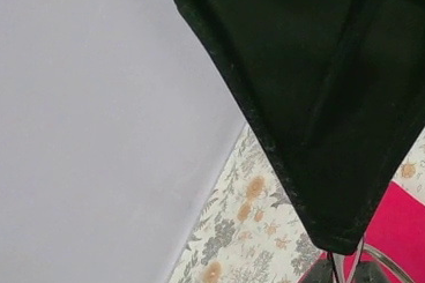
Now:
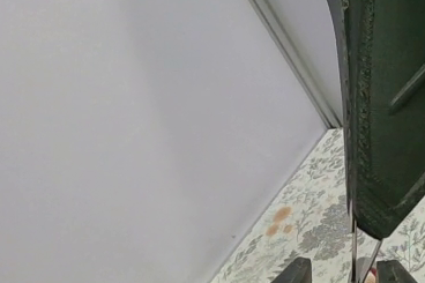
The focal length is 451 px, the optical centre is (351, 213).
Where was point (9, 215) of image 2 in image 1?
out of view
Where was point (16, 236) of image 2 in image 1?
[11, 147]
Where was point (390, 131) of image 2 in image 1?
moved
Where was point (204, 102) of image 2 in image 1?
out of view
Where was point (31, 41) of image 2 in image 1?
out of view
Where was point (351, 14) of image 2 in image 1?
moved
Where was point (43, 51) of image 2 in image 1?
out of view
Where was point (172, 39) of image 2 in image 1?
out of view
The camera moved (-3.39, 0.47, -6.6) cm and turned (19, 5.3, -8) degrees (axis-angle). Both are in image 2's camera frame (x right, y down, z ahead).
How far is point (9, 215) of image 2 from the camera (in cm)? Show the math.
In image 1: out of view, so can't triangulate
Depth by eye: about 60.7 cm
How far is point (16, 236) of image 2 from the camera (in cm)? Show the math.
In image 1: (11, 147)
Lens distortion: too large to triangulate
Depth by eye: about 61.6 cm
